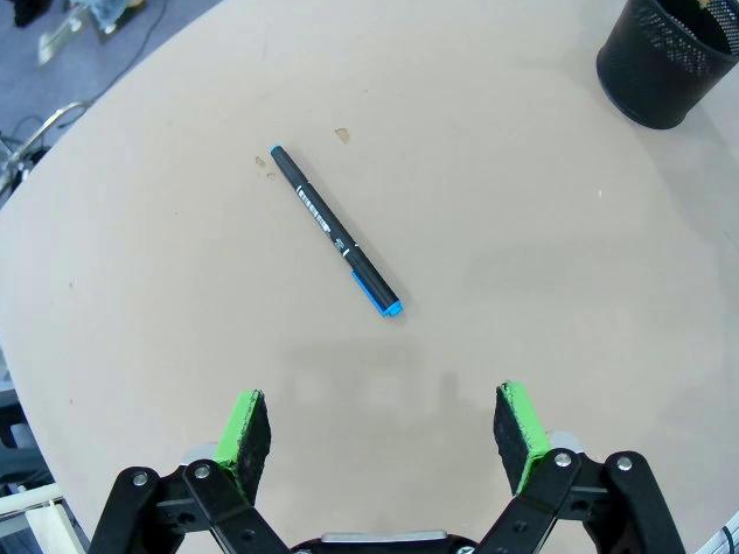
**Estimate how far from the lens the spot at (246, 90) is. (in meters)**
0.276 meters.

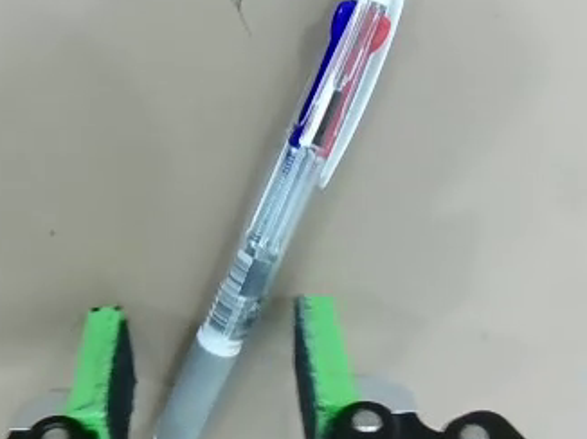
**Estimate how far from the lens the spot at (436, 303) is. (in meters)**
0.165 meters.

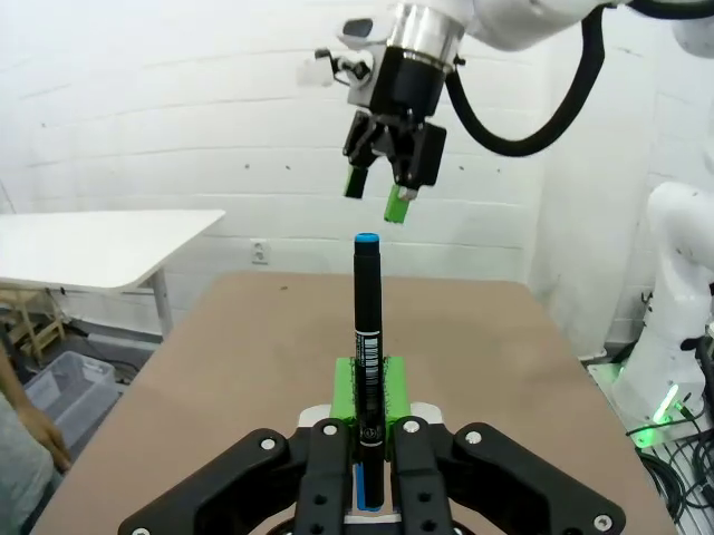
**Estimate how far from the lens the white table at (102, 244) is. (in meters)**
0.890 meters.

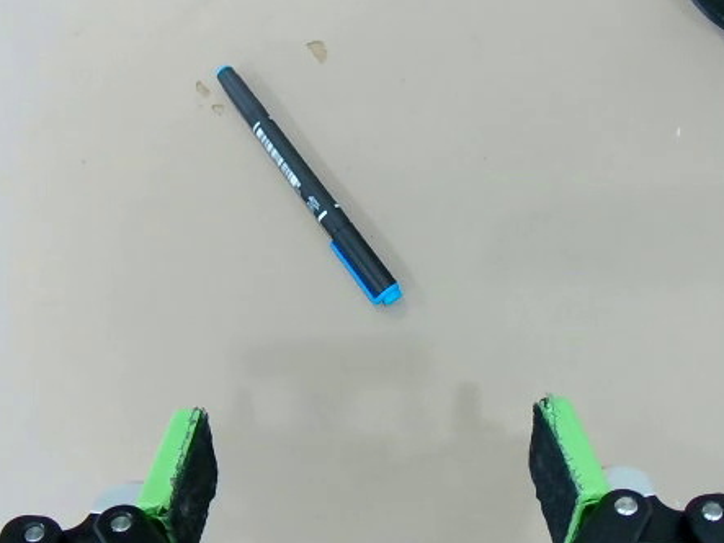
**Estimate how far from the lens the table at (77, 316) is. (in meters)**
0.255 meters.

